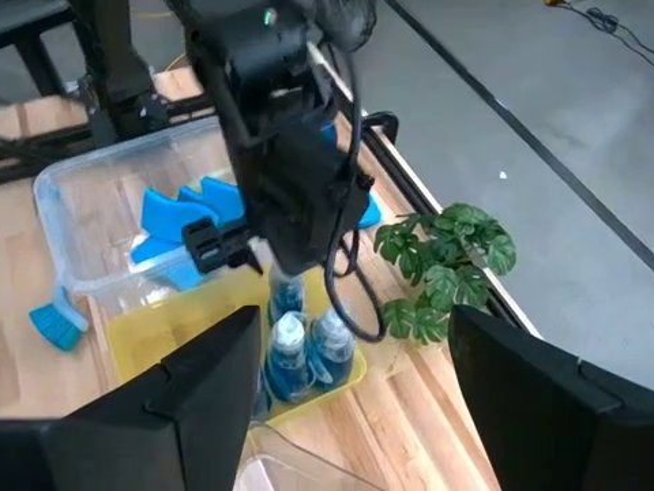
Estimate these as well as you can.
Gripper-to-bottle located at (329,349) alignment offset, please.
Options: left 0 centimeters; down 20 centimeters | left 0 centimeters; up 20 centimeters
left 0 centimeters; down 20 centimeters
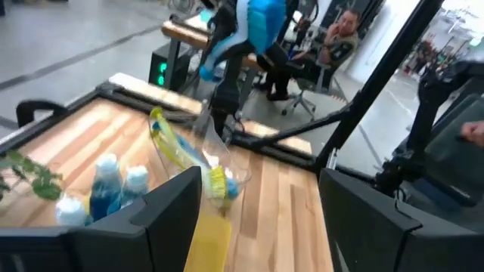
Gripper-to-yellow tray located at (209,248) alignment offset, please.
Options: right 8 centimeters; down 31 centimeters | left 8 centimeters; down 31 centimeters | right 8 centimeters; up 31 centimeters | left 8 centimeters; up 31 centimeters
left 8 centimeters; down 31 centimeters
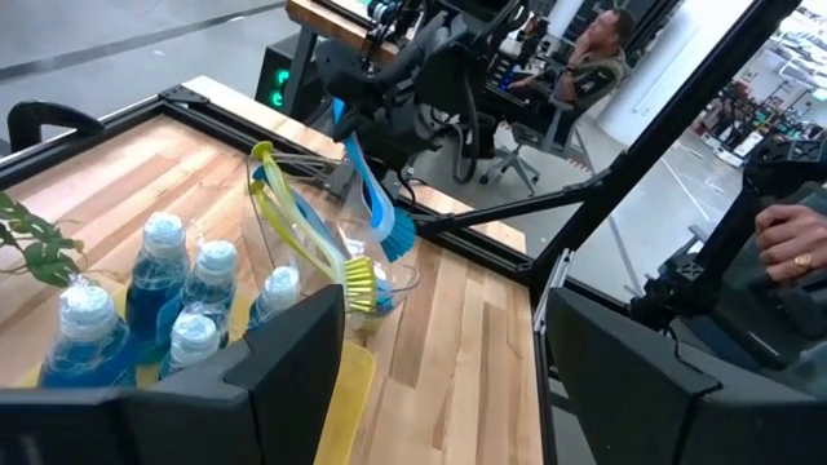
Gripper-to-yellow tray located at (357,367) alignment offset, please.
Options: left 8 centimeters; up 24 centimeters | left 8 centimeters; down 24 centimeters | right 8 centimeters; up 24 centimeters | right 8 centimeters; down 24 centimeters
left 8 centimeters; down 24 centimeters
